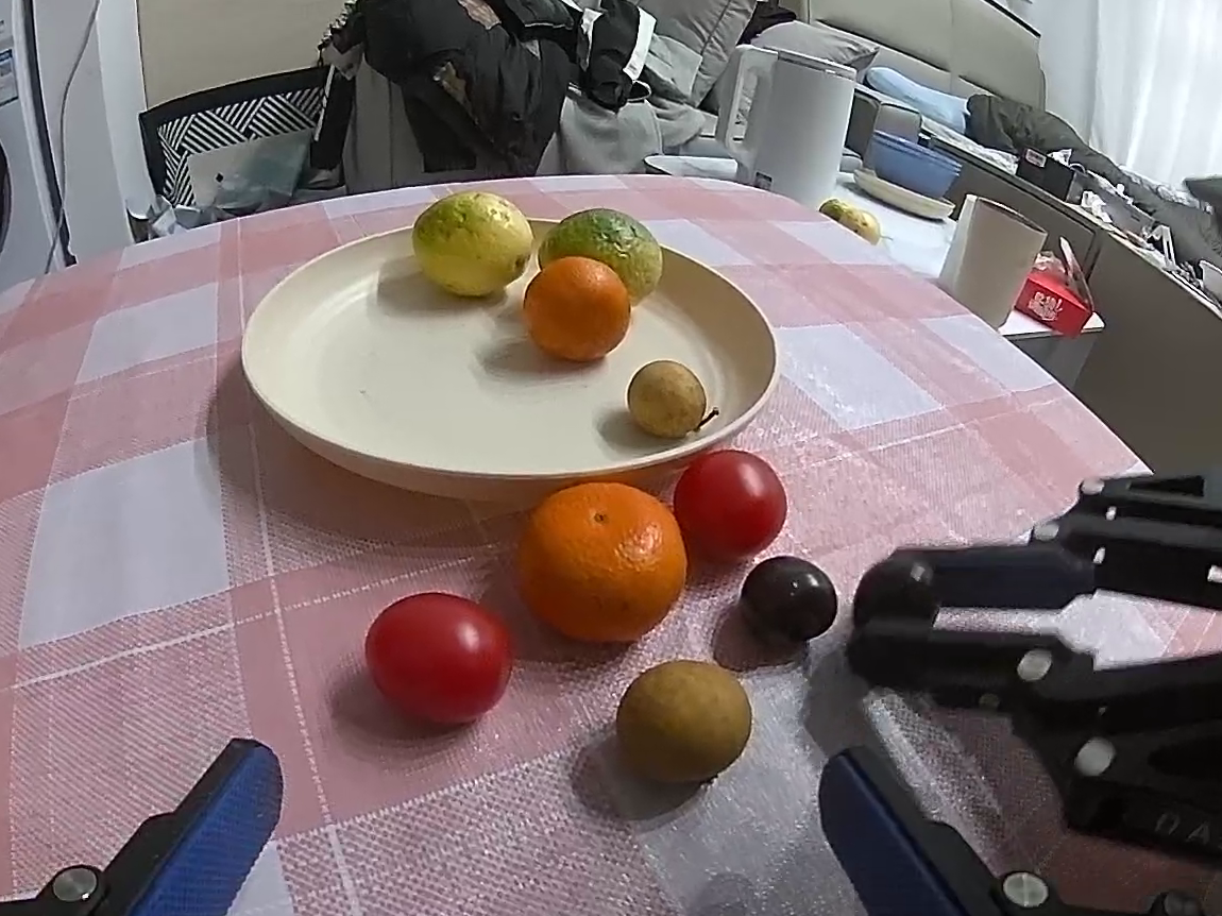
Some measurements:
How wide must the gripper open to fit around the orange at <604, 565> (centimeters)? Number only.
4.0
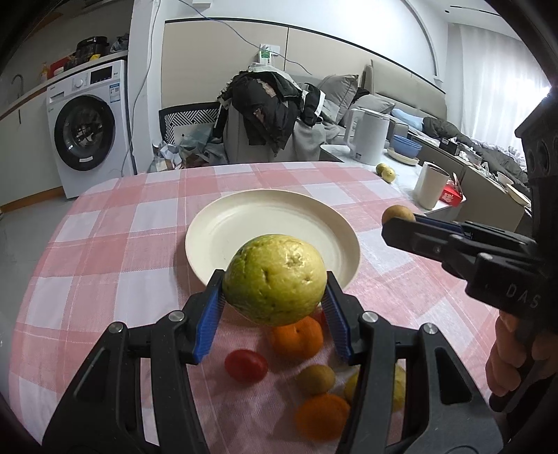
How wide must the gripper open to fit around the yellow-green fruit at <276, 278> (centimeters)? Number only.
4.9
